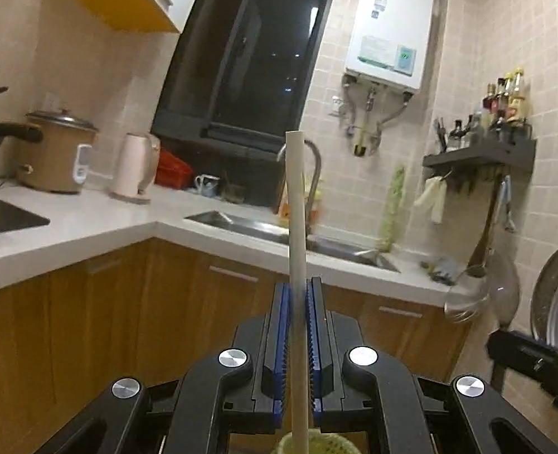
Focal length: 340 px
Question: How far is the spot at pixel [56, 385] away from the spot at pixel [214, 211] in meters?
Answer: The spot at pixel [214, 211] lies at a distance from the spot at pixel [56, 385] of about 0.895 m.

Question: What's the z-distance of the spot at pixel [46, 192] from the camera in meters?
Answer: The picture puts the spot at pixel [46, 192] at a depth of 0.886 m.

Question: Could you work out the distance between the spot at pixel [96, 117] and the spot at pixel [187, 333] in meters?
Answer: The segment joining the spot at pixel [96, 117] and the spot at pixel [187, 333] has a length of 0.986 m.

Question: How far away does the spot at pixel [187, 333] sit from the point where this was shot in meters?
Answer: The estimated depth of the spot at pixel [187, 333] from the camera is 1.029 m.

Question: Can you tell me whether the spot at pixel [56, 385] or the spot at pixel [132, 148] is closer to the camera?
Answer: The nearer to the camera, of the spot at pixel [56, 385] and the spot at pixel [132, 148], is the spot at pixel [56, 385].

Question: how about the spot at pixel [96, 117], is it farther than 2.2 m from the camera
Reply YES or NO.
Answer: NO

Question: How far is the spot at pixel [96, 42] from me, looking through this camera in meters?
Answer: The spot at pixel [96, 42] lies at roughly 1.148 m from the camera.

